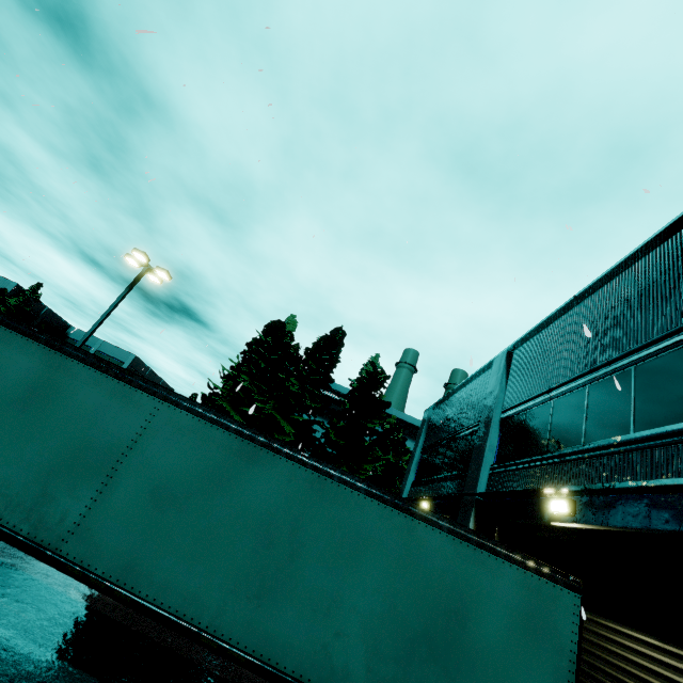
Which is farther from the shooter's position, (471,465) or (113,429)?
(471,465)

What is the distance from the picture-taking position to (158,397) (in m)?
5.46

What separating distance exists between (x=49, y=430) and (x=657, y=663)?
881cm

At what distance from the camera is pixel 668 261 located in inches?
258

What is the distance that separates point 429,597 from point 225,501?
10.3 ft

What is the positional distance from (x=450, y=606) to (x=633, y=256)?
7.74 meters

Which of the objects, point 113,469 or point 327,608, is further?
point 113,469

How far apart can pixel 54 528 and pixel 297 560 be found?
3.28 meters

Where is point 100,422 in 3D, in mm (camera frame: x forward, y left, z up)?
(5227, 3683, -1233)

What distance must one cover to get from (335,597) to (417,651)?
48.4 inches

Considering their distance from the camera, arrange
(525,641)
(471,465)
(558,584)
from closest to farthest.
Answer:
(525,641) < (558,584) < (471,465)

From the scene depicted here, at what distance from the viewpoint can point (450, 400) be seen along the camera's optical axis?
1647 cm

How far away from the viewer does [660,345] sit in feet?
19.4

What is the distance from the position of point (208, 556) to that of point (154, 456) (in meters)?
1.63

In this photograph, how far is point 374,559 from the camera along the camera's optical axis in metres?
4.82

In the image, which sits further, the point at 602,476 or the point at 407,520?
the point at 602,476

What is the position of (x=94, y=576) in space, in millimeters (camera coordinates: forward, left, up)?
(4406, 3188, -3036)

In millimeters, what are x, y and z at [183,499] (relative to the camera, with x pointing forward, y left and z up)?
(4895, 2271, -2271)

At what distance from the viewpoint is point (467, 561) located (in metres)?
4.93

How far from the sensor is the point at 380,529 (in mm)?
4996

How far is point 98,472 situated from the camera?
16.2 feet

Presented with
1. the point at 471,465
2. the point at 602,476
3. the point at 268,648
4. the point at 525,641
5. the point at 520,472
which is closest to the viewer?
the point at 268,648

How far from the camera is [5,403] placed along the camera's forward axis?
17.1 feet
